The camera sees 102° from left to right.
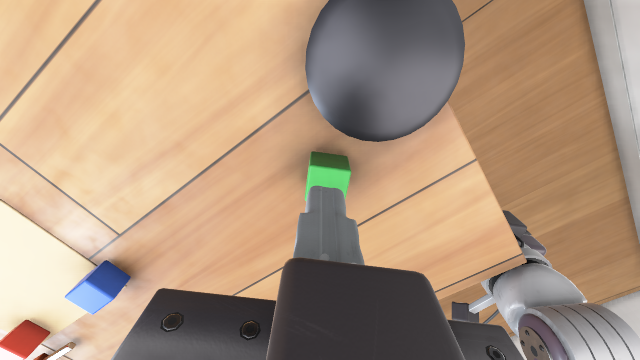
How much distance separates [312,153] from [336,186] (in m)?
0.03

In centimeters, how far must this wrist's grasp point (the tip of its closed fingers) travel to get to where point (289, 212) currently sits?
8.1

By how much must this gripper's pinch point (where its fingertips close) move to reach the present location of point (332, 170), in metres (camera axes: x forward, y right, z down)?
(0.023, 0.007, -0.023)

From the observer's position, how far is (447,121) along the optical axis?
7.68 inches

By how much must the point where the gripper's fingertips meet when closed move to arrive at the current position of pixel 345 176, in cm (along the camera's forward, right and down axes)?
(2.5, 1.6, -1.8)

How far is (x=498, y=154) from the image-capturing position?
1054 mm

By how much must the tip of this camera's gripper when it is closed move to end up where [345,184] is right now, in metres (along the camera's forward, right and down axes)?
(0.028, 0.016, -0.013)

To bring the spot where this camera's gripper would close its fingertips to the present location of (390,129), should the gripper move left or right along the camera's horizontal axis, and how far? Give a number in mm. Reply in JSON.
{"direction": "right", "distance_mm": 42}

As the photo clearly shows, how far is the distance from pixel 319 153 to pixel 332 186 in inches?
1.22

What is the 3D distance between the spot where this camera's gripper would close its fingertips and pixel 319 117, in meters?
0.07

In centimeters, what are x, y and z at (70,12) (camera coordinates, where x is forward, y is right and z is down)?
(16.6, -15.9, -10.6)

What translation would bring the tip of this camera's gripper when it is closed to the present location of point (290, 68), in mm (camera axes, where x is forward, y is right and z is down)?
(22, -22, -93)

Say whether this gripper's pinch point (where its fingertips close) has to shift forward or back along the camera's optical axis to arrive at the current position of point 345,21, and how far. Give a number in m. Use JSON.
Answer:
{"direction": "back", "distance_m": 0.021}

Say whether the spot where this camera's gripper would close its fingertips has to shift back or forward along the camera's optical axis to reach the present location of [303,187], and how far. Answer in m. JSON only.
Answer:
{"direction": "forward", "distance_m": 0.063}

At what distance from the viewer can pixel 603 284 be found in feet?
4.50

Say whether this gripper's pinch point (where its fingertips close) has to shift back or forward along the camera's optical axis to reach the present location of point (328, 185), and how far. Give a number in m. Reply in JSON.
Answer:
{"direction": "forward", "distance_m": 0.028}

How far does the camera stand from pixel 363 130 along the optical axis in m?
0.16

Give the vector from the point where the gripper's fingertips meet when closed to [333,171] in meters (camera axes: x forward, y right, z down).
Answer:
(0.023, 0.007, -0.022)

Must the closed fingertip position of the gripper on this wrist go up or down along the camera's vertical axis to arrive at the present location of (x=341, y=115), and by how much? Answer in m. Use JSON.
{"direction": "up", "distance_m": 0.055}

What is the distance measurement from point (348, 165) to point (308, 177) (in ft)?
0.10
